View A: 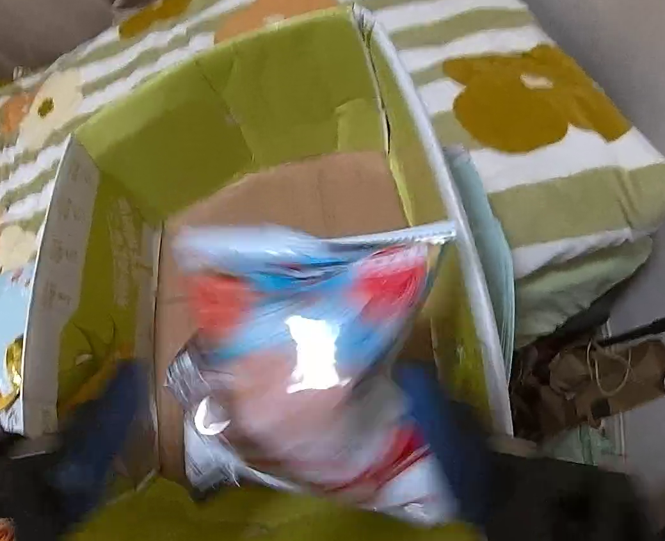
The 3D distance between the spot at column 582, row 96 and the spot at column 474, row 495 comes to fifty-five centimetres.
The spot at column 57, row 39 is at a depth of one hundred four centimetres.
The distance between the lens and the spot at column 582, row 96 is forty-two centimetres.
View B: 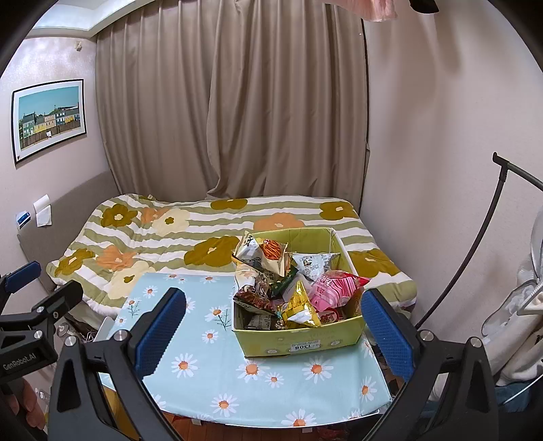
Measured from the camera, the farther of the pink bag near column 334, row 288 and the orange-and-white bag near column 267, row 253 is the orange-and-white bag.
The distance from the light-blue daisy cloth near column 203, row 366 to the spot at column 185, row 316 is sixteen centimetres.
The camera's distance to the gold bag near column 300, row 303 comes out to thirty-three centimetres.
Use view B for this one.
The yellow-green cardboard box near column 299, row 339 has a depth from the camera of thirty-three centimetres.
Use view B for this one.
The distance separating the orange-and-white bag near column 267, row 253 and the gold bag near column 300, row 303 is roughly seventeen centimetres.
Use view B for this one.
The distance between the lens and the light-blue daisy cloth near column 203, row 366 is thirty-six centimetres.
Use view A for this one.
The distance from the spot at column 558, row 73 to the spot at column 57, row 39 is one hundred sixty-two centimetres.
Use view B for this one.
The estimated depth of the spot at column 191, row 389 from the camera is thirty-one centimetres.
